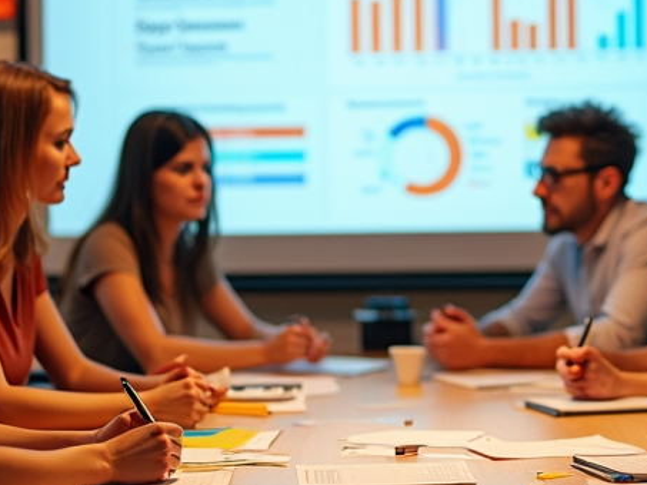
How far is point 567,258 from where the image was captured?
370 centimetres

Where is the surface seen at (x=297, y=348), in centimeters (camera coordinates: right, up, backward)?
(-6, -25, -325)

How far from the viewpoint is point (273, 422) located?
2.48 m

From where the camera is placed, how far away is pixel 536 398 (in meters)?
2.68

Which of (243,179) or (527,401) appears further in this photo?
(243,179)

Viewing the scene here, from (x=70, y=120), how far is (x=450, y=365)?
104 cm

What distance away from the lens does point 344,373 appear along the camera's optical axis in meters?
3.20

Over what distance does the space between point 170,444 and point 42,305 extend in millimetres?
1110

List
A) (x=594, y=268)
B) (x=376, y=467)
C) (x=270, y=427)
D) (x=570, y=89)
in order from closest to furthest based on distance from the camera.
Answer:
1. (x=376, y=467)
2. (x=270, y=427)
3. (x=594, y=268)
4. (x=570, y=89)

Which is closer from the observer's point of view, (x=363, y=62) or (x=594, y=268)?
(x=594, y=268)

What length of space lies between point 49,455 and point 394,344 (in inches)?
76.4

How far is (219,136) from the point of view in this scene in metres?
4.32

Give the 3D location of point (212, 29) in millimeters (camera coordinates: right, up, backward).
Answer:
(-345, 662, -4317)

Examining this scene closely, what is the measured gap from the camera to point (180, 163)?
3393 mm

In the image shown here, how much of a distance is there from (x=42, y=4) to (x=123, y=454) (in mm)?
2734

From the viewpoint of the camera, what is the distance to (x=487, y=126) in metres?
4.27

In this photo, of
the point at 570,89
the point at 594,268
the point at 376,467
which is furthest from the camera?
the point at 570,89

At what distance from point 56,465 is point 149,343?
4.47 ft

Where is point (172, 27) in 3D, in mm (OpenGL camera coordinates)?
(-469, 666, -4323)

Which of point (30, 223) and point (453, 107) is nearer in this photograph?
point (30, 223)

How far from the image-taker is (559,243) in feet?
12.3

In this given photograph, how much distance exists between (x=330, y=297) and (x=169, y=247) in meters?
0.95

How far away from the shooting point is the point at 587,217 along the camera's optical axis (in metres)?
3.53
